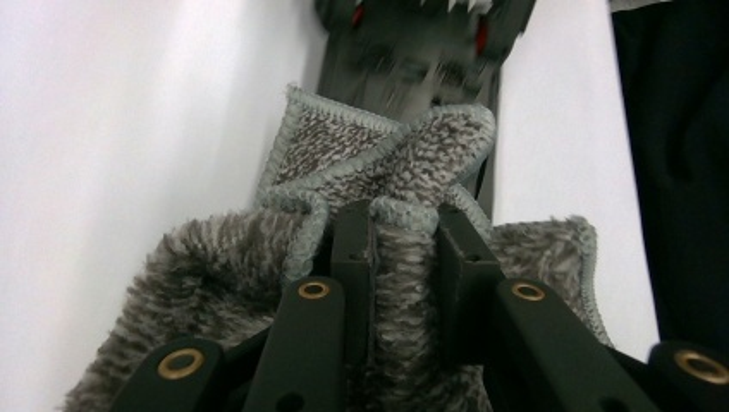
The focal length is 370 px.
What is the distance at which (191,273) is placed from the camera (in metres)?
0.079

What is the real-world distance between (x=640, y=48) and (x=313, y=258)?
1.172 ft

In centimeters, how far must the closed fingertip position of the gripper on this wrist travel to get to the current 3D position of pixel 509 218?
7.4

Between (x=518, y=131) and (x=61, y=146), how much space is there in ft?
0.639

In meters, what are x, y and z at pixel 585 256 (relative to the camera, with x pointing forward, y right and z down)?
(0.088, 0.053, 0.012)

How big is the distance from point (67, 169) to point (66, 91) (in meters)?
0.034

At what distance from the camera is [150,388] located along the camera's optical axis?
49 millimetres

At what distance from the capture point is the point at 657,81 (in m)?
0.275

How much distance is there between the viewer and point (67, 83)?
0.152m

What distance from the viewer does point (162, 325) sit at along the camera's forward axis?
8.2 centimetres

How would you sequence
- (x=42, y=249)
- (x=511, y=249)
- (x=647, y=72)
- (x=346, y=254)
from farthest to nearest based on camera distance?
1. (x=647, y=72)
2. (x=42, y=249)
3. (x=511, y=249)
4. (x=346, y=254)

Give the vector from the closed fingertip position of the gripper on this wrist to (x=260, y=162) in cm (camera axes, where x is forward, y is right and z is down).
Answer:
(4.2, -5.3, -2.6)

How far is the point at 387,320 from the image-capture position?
7.5 cm

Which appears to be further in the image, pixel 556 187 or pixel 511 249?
pixel 556 187

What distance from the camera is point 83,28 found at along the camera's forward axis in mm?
159

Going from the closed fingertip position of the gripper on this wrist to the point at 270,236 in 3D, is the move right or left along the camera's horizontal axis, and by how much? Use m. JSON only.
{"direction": "left", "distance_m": 0.029}

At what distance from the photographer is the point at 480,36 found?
0.149 m

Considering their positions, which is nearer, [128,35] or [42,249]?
[42,249]

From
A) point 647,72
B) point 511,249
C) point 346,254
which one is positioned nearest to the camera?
point 346,254

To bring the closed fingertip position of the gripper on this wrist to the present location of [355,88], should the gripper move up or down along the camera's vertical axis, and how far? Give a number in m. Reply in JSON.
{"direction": "up", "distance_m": 0.053}

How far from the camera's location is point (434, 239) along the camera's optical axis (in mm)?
80

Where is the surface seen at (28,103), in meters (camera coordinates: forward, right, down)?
(0.148, -0.134, -0.041)

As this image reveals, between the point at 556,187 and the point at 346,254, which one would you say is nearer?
the point at 346,254

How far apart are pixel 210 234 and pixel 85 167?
0.108 metres

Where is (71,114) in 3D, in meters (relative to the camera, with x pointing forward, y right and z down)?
(0.149, -0.118, -0.037)

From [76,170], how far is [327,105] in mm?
112

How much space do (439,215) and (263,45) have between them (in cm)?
13.0
